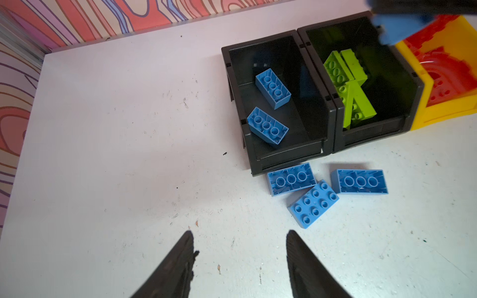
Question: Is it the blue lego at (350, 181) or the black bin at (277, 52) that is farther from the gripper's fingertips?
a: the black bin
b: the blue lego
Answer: a

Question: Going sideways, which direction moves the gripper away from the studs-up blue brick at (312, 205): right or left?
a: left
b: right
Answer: a

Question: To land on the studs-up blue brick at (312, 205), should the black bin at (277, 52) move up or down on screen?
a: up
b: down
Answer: b

